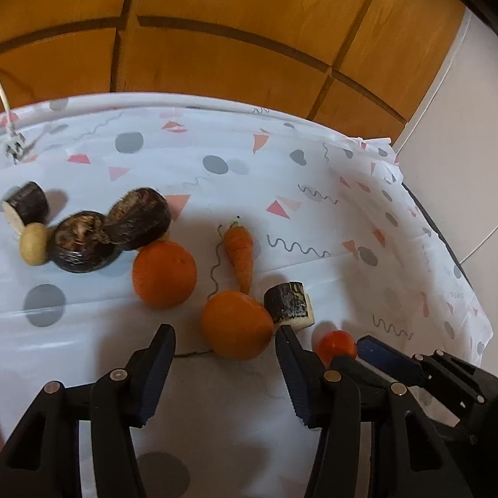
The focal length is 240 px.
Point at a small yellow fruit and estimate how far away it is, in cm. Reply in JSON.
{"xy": [34, 237], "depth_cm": 11.4}
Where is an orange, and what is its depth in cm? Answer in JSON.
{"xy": [236, 325], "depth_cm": 11.7}
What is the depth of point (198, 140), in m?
0.250
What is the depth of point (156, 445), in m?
0.093
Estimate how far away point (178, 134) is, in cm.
23.6
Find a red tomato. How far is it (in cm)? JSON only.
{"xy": [338, 343], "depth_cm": 14.0}
